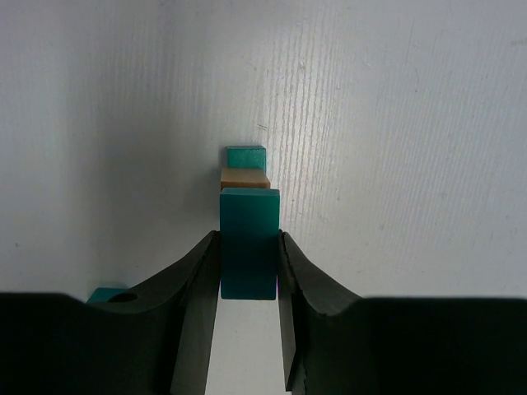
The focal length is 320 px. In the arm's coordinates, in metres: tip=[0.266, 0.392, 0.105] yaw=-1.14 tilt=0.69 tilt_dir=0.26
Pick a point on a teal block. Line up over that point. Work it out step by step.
Teal block: at (249, 211)
Spot straight below the gripper: (250, 238)
Error right in the picture ≈ -0.001 m
Error up in the picture ≈ 0.015 m
Picture right, in the arm's axes = (cos(yaw), sin(yaw)) = (cos(-1.14), sin(-1.14)) = (0.418, -0.909)
Picture up, in the arm's axes = (-sin(yaw), cos(yaw)) = (0.909, 0.418)
Move = error right × picture right + error up × picture up = -0.001 × (0.418, -0.909) + 0.015 × (0.909, 0.418) = (0.013, 0.007) m
New position = tip + move = (0.266, 0.392) + (0.013, 0.007) = (0.279, 0.399) m
Length of the move = √(0.013² + 0.007²) = 0.015 m
Lined up already (within 0.02 m)? 0.015 < 0.02, so yes
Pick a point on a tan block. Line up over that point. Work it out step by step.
Tan block: at (233, 177)
Spot straight below the gripper: (250, 238)
Error right in the picture ≈ -0.007 m
Error up in the picture ≈ 0.024 m
Picture right, in the arm's axes = (cos(yaw), sin(yaw)) = (cos(-1.14), sin(-1.14)) = (0.418, -0.909)
Picture up, in the arm's axes = (-sin(yaw), cos(yaw)) = (0.909, 0.418)
Move = error right × picture right + error up × picture up = -0.007 × (0.418, -0.909) + 0.024 × (0.909, 0.418) = (0.019, 0.016) m
New position = tip + move = (0.266, 0.392) + (0.019, 0.016) = (0.285, 0.408) m
Length of the move = √(0.019² + 0.016²) = 0.025 m
Lined up already (within 0.02 m)? 0.025 ≥ 0.02, so no
